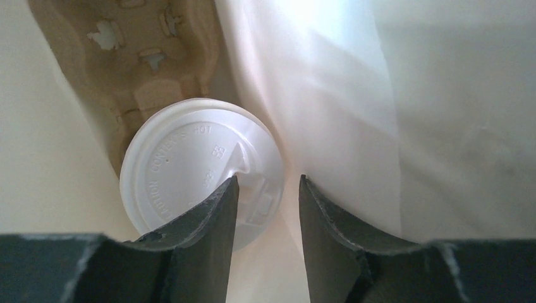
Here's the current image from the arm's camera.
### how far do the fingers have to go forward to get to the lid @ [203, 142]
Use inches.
That'd be 0.4 in.

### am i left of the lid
no

